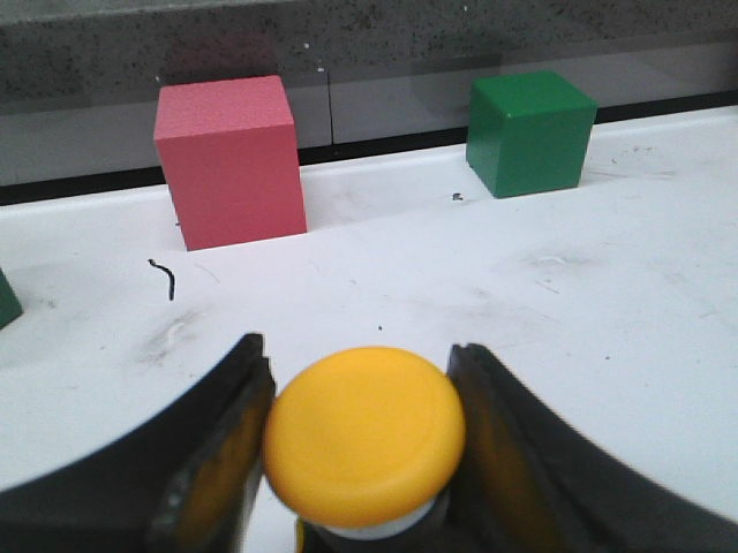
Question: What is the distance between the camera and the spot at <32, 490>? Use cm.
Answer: 6.4 centimetres

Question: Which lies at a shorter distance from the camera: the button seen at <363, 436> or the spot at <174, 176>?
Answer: the button seen at <363, 436>

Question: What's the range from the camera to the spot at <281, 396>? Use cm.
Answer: 10.7 centimetres

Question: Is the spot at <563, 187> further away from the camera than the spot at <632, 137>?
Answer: no

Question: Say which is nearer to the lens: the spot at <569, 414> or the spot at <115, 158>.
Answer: the spot at <569, 414>

